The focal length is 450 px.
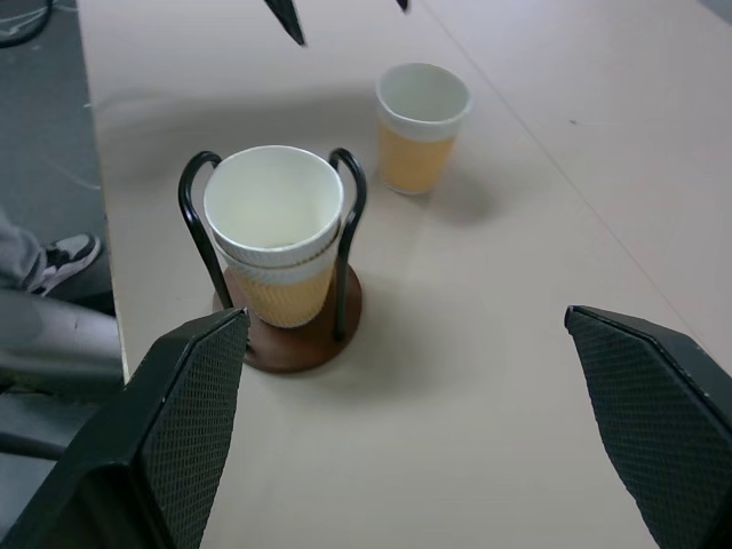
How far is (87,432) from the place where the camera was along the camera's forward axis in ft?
0.20

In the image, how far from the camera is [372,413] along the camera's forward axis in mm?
290

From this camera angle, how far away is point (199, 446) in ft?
0.24

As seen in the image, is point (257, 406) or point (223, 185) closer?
point (223, 185)

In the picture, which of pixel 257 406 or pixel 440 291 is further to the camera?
pixel 440 291

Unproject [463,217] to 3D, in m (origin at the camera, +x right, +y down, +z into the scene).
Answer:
(0.089, -0.048, 0.384)

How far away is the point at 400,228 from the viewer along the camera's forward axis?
0.37 meters

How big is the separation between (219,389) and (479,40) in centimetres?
57.1

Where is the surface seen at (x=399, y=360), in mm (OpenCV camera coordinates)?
(27, 60, 310)

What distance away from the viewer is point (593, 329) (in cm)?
9.3

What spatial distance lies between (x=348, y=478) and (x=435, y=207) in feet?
0.74

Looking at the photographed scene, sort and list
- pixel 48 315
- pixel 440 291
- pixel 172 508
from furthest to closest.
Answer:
pixel 48 315, pixel 440 291, pixel 172 508

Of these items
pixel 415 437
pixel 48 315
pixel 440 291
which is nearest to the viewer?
pixel 415 437

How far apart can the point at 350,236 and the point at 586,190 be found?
0.30 m

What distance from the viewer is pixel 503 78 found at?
49.8cm

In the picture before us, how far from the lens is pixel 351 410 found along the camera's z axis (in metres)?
0.29

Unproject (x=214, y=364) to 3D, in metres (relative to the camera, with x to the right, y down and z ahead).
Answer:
(-0.027, 0.016, 0.082)

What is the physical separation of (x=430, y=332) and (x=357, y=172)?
13.5 cm

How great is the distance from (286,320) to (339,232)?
0.08 m

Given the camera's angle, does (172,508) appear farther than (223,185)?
No

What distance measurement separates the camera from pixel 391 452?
0.28 m

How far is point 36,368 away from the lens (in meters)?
0.42

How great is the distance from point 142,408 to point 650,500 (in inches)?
3.24
